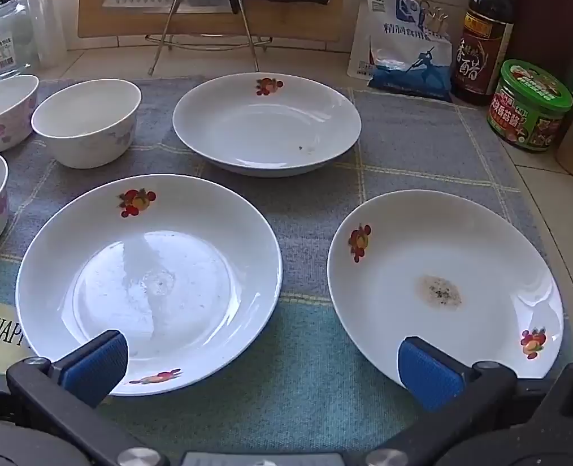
[request] How far is the surface at (59, 155) from me, looking through this camera in centimeters? Use a full sentence.
[reply] The surface at (59, 155) has a depth from the camera of 34.9 cm.
[request] Find the distance between the surface at (187, 71) and the surface at (308, 327). (in centimeters) Use a full sentence.
[reply] In the real scene, the surface at (187, 71) and the surface at (308, 327) are separated by 40.3 cm, point to point.
[request] Judging from the image, how far is the surface at (326, 129) from the surface at (59, 155) in centimeters? Use a full sentence.
[reply] The distance from the surface at (326, 129) to the surface at (59, 155) is 26.8 cm.
[request] Depth of the surface at (308, 327) from the viewer in centimeters? Use a full sentence.
[reply] The distance between the lens and the surface at (308, 327) is 28.4 cm.
[request] From the camera's viewpoint, is the surface at (72, 459) closer in than the surface at (187, 71)? Answer yes or no.
[reply] yes
[request] Please report how much more distance separates the camera from the surface at (286, 429) than from the surface at (3, 414). (in centimeters) Use a full sentence.
[reply] Relative to the camera, the surface at (286, 429) is deeper than the surface at (3, 414) by 16.3 cm.
[request] please estimate depth for the surface at (326, 129)
(in centimeters) Use a full sentence.
[reply] The estimated depth of the surface at (326, 129) from the camera is 42.8 cm.
[request] The surface at (286, 429) to the surface at (3, 414), how far in centimeters? Use a full sentence.
[reply] distance from the surface at (286, 429) to the surface at (3, 414) is roughly 19.1 cm
